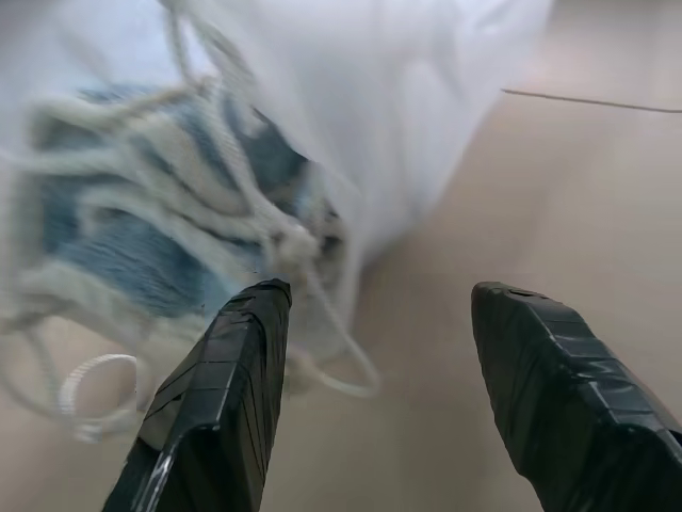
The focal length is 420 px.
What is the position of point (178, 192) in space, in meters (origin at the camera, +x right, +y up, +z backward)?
(-0.034, 0.014, -0.092)

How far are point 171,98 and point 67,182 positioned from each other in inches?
1.28

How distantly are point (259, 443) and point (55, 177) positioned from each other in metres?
0.076

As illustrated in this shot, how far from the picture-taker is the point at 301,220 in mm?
100

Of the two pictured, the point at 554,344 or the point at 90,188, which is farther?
the point at 90,188

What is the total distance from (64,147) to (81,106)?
0.035 ft

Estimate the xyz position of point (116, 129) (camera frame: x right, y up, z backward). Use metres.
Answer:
(-0.047, 0.028, -0.090)

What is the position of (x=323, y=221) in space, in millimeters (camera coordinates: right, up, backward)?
(-3, 9, -103)

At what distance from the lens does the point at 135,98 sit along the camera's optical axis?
0.293 feet

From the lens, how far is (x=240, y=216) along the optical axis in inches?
3.71

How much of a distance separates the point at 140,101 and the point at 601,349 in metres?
0.099

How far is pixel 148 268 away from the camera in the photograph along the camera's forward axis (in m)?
0.096

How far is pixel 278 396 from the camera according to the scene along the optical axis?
8.3cm

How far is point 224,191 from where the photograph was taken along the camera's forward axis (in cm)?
9.2

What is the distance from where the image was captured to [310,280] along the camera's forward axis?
0.106 m

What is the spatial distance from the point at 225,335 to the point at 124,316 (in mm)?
42

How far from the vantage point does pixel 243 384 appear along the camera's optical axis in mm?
62

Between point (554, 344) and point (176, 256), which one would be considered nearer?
point (554, 344)

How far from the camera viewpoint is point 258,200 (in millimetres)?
92
